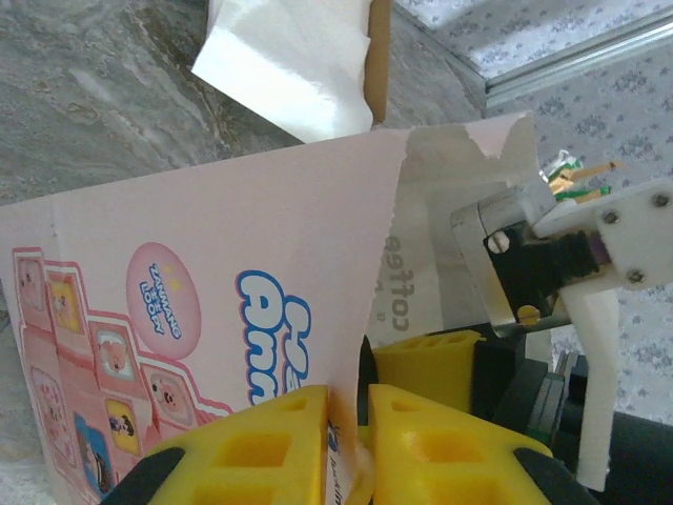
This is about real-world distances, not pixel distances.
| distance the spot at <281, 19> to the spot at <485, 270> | 39.2 cm |
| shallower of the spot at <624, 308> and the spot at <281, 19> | the spot at <281, 19> |
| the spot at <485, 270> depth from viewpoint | 10.8 cm |
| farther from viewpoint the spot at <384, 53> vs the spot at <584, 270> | the spot at <384, 53> |
